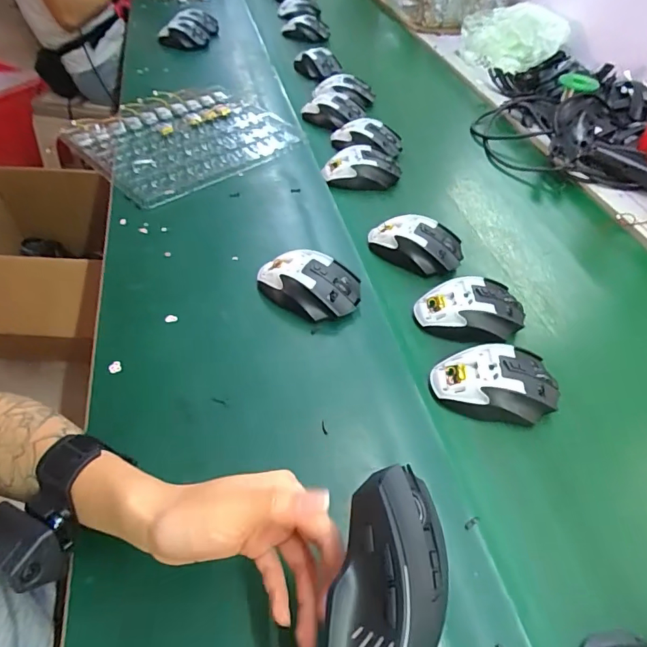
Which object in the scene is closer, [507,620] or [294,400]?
[507,620]

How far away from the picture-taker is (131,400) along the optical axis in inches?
16.36

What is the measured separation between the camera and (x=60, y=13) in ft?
3.990

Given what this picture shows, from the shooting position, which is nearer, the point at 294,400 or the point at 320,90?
the point at 294,400

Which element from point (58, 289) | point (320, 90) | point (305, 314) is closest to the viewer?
point (305, 314)

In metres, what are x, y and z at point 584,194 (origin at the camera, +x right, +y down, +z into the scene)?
(0.410, -0.203, 0.725)

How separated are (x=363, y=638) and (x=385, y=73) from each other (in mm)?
1509

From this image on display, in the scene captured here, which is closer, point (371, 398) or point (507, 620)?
point (507, 620)

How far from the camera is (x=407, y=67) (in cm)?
130.4

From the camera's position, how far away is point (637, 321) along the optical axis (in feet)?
2.335

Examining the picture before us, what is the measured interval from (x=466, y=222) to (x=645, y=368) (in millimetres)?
370

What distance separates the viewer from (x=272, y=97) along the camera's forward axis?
0.901m

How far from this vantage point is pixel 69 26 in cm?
124.1

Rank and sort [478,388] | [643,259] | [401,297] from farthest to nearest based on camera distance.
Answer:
[643,259] > [401,297] > [478,388]

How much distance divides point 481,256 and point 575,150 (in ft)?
0.956

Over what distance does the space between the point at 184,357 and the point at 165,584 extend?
0.198 metres

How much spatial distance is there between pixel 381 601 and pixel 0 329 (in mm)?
1120

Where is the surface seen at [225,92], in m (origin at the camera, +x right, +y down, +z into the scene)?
(-0.179, -0.422, 0.843)

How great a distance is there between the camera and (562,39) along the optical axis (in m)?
0.984

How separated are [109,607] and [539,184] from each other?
2.527ft

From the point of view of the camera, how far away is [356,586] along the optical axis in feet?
0.755

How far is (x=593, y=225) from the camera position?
2.335 feet

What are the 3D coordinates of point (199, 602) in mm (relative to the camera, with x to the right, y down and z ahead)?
(-86, 192, 318)
